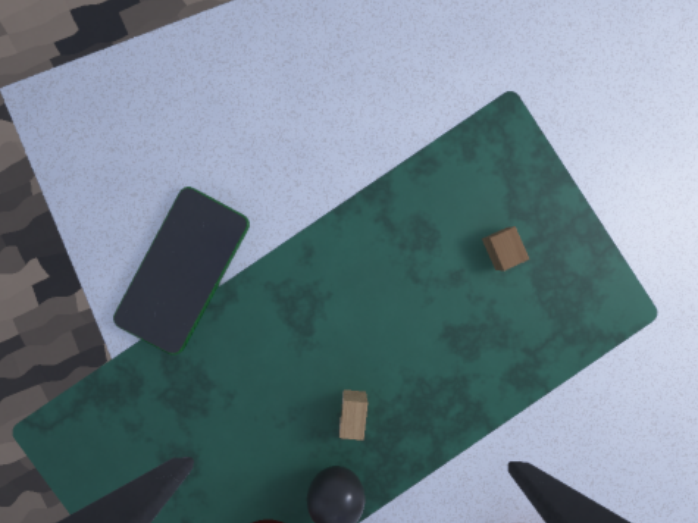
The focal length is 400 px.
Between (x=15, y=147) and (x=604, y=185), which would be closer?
(x=604, y=185)

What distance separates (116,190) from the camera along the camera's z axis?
1.340 feet

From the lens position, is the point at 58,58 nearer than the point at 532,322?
No

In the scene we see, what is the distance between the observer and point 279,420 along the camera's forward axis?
0.42 m

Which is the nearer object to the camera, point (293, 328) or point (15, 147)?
point (293, 328)

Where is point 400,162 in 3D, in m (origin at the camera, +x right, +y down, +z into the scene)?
(0.053, -0.102, 0.413)

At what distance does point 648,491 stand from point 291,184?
1.642ft

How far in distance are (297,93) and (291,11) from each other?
0.08m

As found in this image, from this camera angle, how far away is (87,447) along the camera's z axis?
0.41 m

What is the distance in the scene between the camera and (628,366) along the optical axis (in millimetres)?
423

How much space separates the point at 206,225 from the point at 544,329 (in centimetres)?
36.4

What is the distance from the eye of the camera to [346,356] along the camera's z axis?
1.365 ft

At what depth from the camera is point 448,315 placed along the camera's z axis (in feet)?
1.37

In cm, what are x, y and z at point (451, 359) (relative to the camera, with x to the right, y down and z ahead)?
(10.8, 10.2, 41.8)

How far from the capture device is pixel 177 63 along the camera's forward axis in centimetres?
40.7

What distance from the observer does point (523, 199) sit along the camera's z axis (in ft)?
1.36

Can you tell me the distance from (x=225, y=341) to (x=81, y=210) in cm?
19.6
